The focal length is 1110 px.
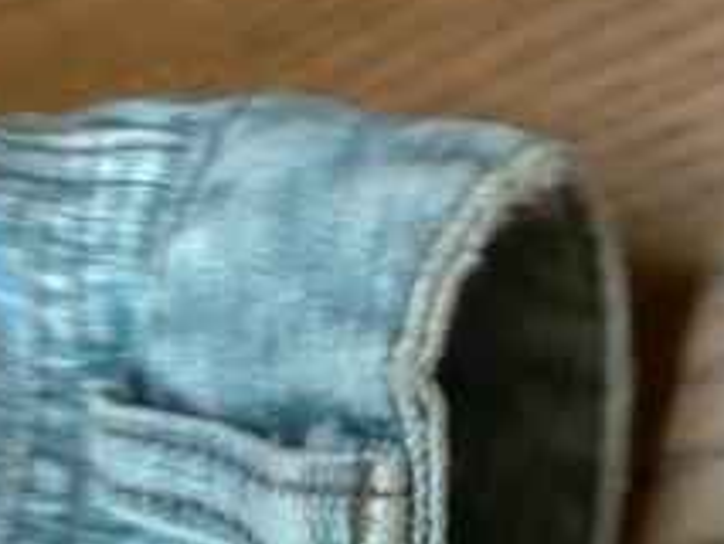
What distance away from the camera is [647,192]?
0.406 feet

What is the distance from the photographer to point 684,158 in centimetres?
12.2

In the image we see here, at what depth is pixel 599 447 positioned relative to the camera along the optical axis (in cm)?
11.5

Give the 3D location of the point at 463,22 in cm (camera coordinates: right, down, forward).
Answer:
(1.3, -3.2, 14.1)

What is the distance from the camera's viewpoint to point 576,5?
0.13 metres

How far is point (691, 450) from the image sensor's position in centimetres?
11.7

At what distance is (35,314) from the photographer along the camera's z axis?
14.4 centimetres

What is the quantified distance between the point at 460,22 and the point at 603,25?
20 millimetres

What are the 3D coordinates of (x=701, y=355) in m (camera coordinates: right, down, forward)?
(0.036, 0.009, 0.118)

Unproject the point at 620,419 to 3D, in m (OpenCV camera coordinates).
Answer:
(0.027, 0.015, 0.114)

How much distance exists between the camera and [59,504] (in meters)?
0.14

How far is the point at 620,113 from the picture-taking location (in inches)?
5.00

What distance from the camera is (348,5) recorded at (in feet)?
0.50
